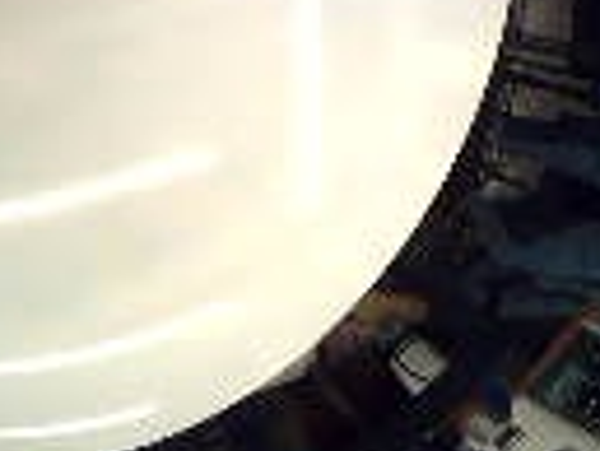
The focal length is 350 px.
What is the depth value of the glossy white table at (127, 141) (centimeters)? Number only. 11.0
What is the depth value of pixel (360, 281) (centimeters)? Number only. 26.7
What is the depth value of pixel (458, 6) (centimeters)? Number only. 17.6
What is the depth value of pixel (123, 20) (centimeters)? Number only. 8.3
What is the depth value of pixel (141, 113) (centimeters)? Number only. 10.7
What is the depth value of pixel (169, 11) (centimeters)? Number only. 8.9
